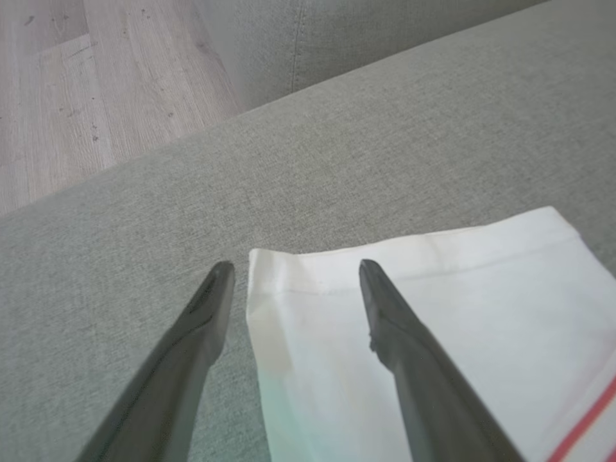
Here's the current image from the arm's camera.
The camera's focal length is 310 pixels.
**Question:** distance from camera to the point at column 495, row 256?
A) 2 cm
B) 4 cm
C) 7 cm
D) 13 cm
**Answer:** D)

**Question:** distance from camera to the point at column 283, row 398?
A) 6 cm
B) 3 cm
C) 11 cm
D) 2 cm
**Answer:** C)

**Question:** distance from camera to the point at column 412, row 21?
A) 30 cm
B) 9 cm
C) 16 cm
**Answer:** A)

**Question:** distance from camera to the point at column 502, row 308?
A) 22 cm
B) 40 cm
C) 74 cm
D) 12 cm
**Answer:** D)

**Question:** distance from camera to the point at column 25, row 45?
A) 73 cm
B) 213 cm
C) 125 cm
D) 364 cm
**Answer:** A)

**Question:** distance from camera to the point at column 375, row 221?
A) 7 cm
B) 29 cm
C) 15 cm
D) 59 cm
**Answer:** C)

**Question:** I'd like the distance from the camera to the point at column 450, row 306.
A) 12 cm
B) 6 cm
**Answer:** A)

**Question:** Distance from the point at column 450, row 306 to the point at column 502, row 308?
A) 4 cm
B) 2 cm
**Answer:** B)

